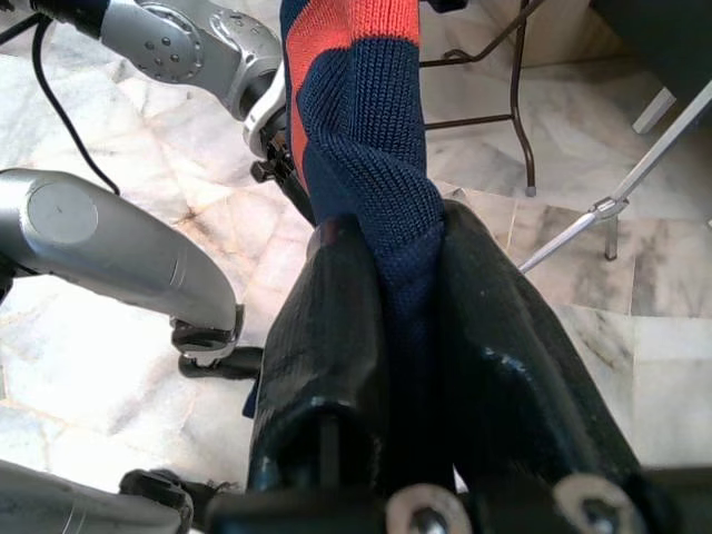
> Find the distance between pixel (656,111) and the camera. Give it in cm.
133.4cm
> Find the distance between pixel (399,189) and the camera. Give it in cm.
7.2cm
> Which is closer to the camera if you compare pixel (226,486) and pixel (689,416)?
pixel (226,486)
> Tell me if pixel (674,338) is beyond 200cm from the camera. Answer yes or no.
no
